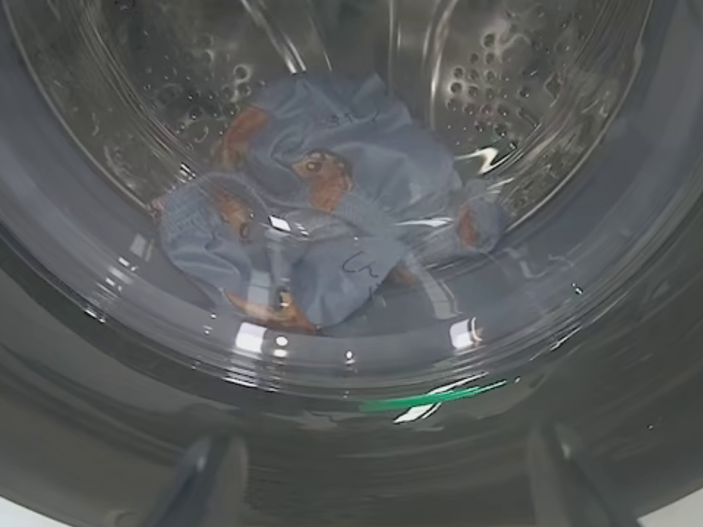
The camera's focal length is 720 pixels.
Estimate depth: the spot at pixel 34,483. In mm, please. Looks like 297 millimeters.
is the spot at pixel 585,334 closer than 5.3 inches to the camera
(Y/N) N
